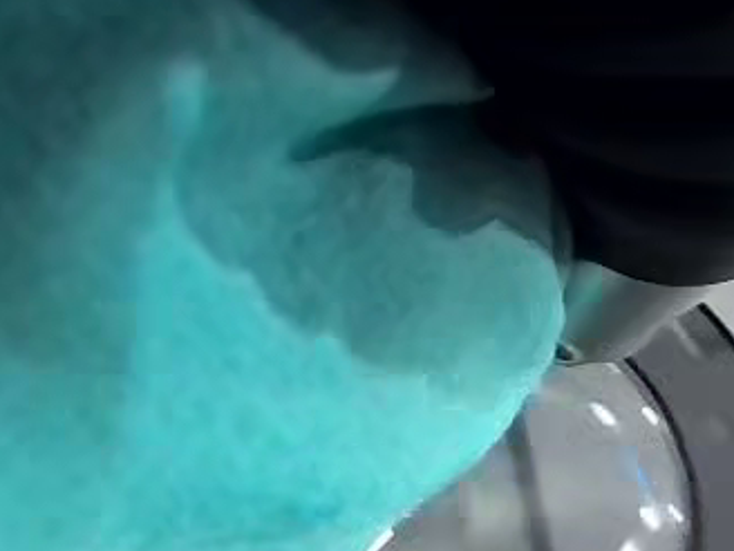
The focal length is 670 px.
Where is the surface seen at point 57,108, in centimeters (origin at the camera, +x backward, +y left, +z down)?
(-4.8, 2.2, -1.2)

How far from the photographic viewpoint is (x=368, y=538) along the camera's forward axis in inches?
3.18

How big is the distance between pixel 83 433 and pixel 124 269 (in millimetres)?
13

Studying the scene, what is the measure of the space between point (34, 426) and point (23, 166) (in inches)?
0.76

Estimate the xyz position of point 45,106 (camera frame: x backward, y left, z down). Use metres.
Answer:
(-0.047, 0.023, -0.012)

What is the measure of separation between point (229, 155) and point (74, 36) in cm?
1.4

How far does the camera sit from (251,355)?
61mm

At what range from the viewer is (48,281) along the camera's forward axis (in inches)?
1.93

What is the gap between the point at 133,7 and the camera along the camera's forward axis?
49 mm

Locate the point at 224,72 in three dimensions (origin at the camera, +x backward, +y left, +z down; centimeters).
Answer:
(-5.3, 1.1, -1.6)

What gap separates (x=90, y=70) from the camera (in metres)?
0.048

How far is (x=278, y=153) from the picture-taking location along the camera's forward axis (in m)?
0.059

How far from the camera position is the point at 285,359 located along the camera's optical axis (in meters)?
0.064

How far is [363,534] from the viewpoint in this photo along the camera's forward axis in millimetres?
78

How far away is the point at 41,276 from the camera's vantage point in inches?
1.92
